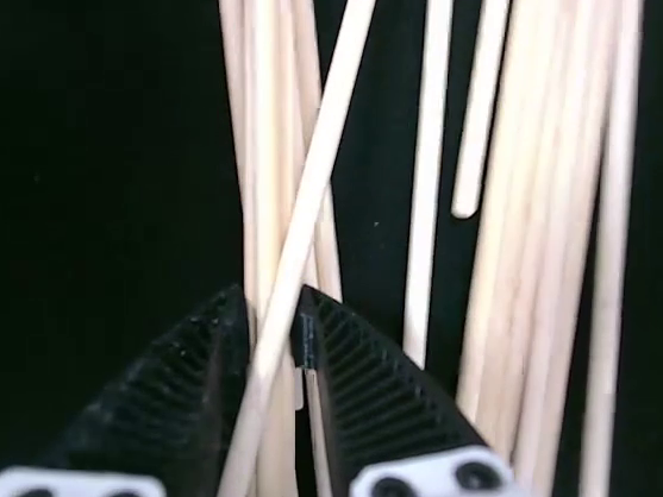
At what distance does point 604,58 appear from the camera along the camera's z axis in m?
0.139

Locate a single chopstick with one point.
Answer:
(326,158)

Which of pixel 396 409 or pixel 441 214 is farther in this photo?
pixel 441 214

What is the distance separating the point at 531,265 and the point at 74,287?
0.397 ft

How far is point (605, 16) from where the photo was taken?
137 millimetres

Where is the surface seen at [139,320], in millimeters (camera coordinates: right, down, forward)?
(-51, 19, 143)

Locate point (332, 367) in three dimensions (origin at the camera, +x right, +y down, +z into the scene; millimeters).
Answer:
(0, 24, 107)

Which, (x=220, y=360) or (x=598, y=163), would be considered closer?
(x=220, y=360)

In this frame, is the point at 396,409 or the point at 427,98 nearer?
the point at 396,409

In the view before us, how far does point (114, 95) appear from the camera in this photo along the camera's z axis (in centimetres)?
13.4

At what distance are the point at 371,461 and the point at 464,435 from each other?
0.016 metres

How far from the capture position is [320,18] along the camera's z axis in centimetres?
13.3

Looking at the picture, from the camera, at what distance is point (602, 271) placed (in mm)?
149

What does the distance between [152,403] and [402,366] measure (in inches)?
1.84

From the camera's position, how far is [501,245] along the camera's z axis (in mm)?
143

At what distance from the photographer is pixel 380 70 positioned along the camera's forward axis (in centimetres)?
13.7

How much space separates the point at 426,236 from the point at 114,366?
0.298 feet

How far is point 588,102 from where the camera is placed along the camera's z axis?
14.0 cm
